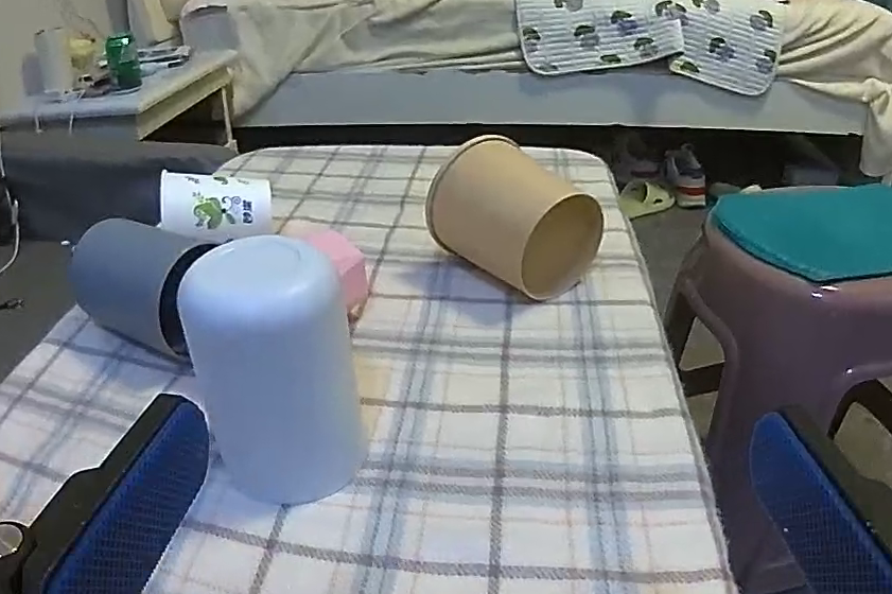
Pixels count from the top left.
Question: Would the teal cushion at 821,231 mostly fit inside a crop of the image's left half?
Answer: no

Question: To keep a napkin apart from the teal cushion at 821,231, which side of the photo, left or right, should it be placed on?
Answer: left

